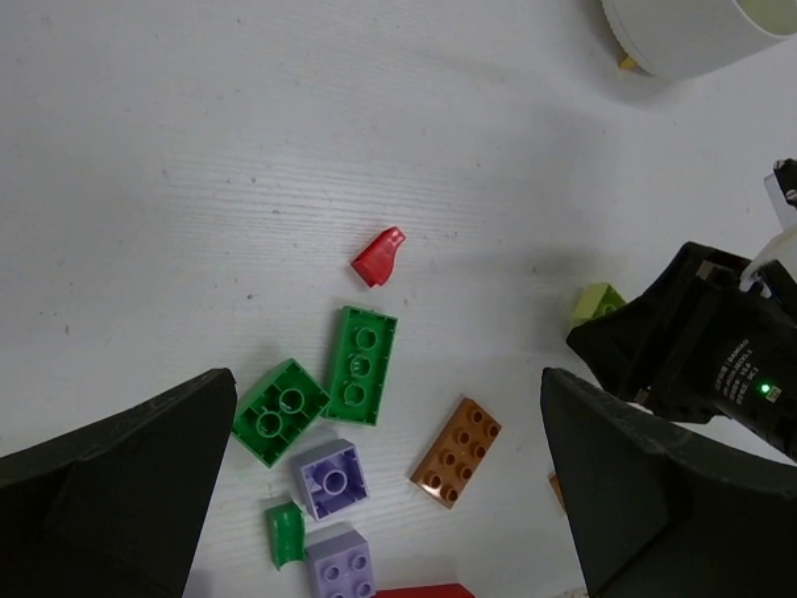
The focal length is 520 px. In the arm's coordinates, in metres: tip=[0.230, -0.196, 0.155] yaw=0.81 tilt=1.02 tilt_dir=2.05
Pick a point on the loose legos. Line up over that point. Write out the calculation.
Loose legos: pixel (362, 365)
Going straight down, the gripper lands at: (277, 367)
Offset right in the picture ≈ 0.052 m
Offset up in the picture ≈ -0.001 m
Picture right, in the arm's axes = (cos(yaw), sin(yaw)) = (cos(0.81), sin(0.81)) = (0.689, 0.724)
Picture up, in the arm's axes = (-sin(yaw), cos(yaw)) = (-0.724, 0.689)
Move = offset right * picture right + offset up * picture up = 0.052 * (0.689, 0.724) + (-0.001) * (-0.724, 0.689) = (0.037, 0.037) m
Target = tip + move = (0.230, -0.196) + (0.037, 0.037) = (0.267, -0.159) m
Length of the move = sqrt(0.037^2 + 0.037^2) = 0.052 m
Lined up before the move (within 0.02 m)? 0.052 >= 0.02, so no
